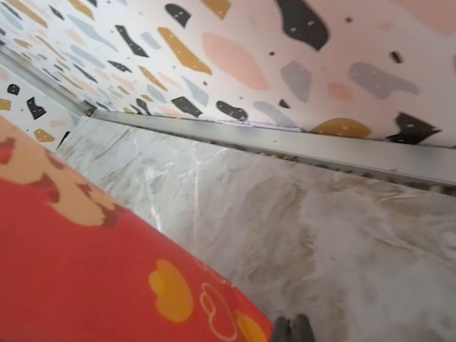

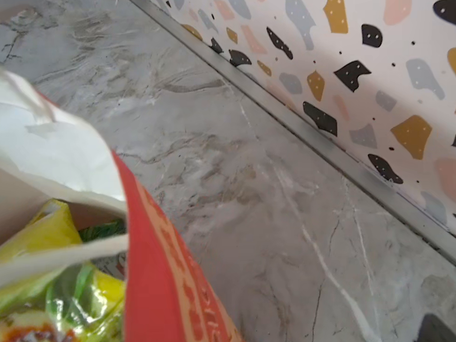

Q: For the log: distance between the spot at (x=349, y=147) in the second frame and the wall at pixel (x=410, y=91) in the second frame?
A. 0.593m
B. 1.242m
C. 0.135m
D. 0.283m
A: C.
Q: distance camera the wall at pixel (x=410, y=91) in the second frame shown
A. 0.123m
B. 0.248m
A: B.
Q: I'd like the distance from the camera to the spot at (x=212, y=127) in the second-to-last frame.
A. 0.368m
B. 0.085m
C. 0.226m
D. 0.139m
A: A.
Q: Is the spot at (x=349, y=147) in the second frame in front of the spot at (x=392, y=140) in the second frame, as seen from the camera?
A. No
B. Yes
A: A.
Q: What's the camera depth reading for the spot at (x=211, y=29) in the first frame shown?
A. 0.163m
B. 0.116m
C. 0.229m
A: C.
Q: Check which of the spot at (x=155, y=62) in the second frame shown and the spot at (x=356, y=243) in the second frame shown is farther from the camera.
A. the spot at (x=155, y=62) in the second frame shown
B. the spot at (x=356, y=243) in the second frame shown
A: A.
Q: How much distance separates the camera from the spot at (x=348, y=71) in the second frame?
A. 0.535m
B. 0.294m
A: B.
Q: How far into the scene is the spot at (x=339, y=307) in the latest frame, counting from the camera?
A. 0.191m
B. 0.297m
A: B.
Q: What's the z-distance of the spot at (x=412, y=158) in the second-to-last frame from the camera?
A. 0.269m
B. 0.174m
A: B.
